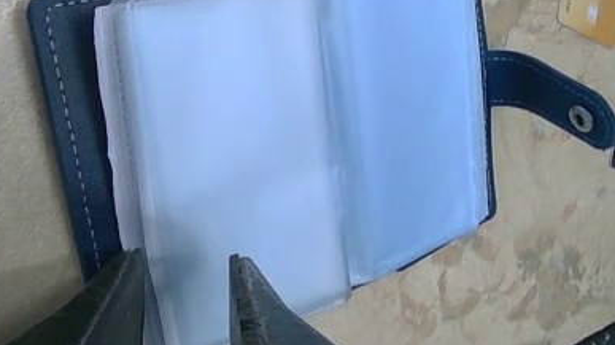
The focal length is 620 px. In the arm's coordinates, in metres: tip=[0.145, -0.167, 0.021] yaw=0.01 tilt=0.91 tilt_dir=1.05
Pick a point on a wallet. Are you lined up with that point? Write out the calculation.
Wallet: pixel (280, 112)
Spot straight below the gripper: (178, 264)
Offset right in the image ≈ 0.030 m
Offset up in the image ≈ 0.037 m
Image right, in the arm's axes = (cos(yaw), sin(yaw)) = (cos(0.01), sin(0.01)) = (1.000, 0.010)
Image up, in the arm's axes = (-sin(yaw), cos(yaw)) = (-0.010, 1.000)
Move = offset right × image right + offset up × image up = 0.030 × (1.000, 0.010) + 0.037 × (-0.010, 1.000) = (0.030, 0.037) m
Goal = tip + move = (0.145, -0.167) + (0.030, 0.037) = (0.175, -0.130) m
Length of the move = √(0.030² + 0.037²) = 0.048 m
Lined up (within 0.02 m)? 0.048 ≥ 0.02, so no
